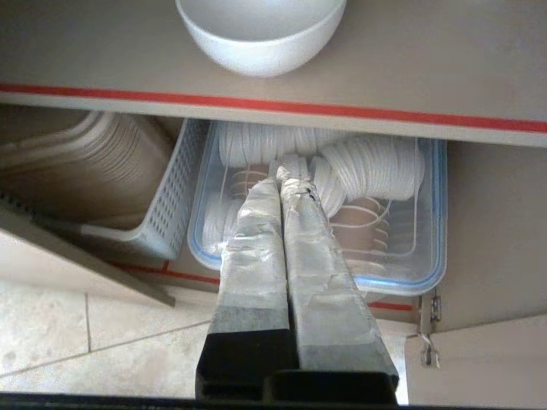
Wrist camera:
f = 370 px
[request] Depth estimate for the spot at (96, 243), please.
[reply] 524 millimetres.
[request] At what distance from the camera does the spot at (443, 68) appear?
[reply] Somewhere near 293 millimetres.
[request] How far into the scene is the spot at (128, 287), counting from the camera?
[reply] Approximately 475 millimetres.
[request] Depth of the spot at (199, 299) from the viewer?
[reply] Around 641 millimetres.
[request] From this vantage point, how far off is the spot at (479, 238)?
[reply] Estimated at 402 millimetres.
